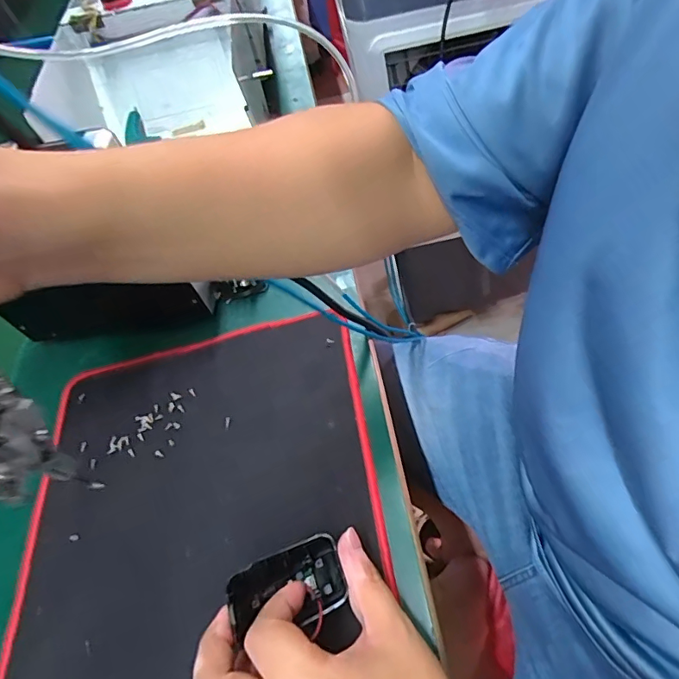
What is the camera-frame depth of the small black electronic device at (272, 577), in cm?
30.2
